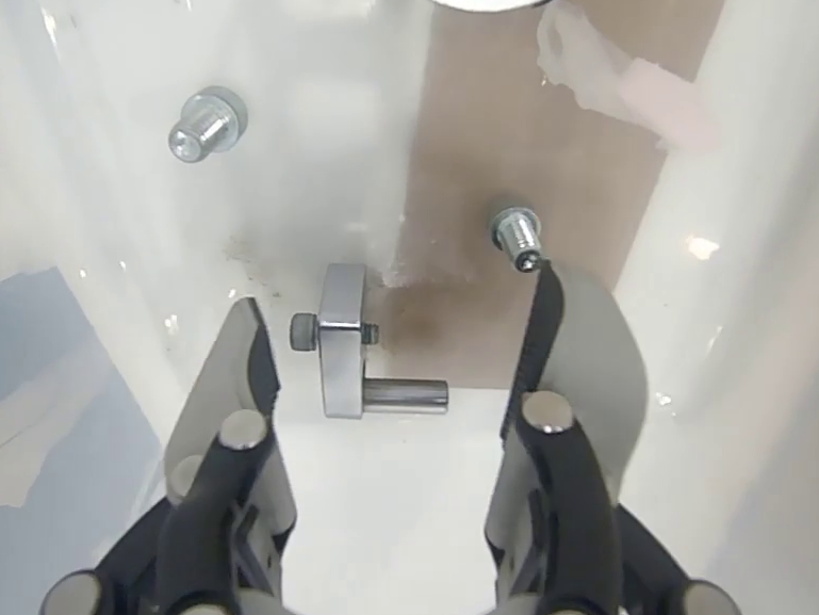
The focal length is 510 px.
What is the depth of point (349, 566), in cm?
23.5
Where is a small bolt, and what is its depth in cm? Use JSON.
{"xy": [210, 123], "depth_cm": 10.9}
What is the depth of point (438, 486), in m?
0.20
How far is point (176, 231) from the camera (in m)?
0.13
